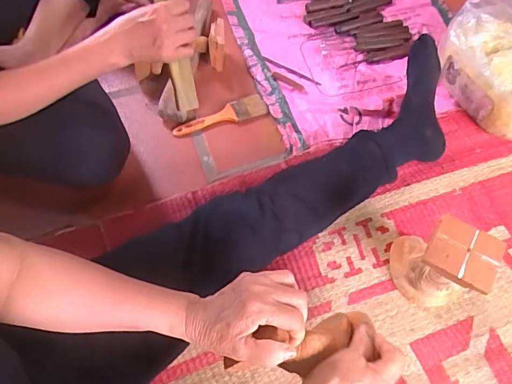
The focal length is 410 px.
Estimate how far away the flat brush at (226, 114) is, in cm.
76.3
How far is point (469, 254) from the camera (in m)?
0.47
